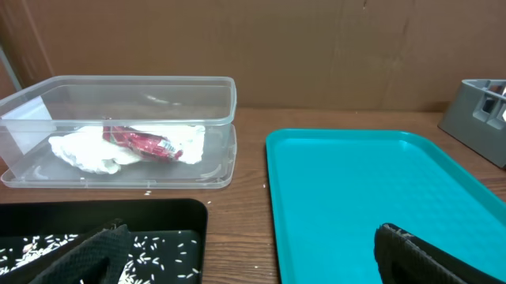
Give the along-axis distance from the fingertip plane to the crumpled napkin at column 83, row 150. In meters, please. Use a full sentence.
For the fingertips to be even with the crumpled napkin at column 83, row 150, the arm must advance 0.236m.

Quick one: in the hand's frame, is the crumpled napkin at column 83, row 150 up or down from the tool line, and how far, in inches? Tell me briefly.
It's 3.5in down in the gripper's frame.

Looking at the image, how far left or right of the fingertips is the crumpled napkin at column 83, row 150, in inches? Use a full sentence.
For the fingers to line up with the crumpled napkin at column 83, row 150, the hand should shift 9.1in left.

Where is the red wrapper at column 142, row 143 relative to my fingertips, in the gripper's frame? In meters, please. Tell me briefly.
You'd move 0.146m left, 0.077m down and 0.230m forward.

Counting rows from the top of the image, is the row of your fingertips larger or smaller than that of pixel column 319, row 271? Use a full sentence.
The row number is smaller for the fingertips.

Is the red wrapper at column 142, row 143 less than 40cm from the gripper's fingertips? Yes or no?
yes

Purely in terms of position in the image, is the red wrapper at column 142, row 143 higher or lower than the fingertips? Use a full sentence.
The red wrapper at column 142, row 143 is higher in the image.

